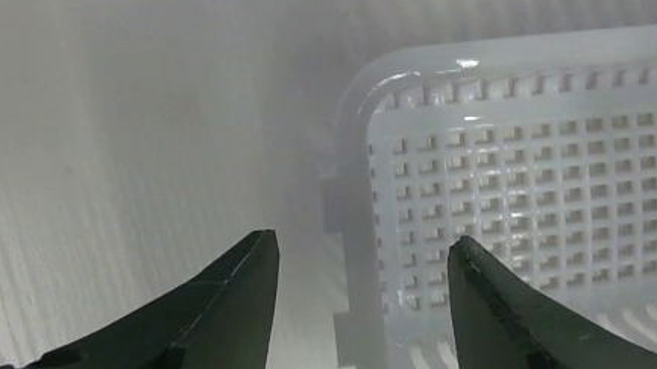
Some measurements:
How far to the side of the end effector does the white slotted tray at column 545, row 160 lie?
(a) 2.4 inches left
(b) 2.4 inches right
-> b
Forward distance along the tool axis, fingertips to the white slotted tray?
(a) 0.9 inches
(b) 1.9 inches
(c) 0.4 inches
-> b
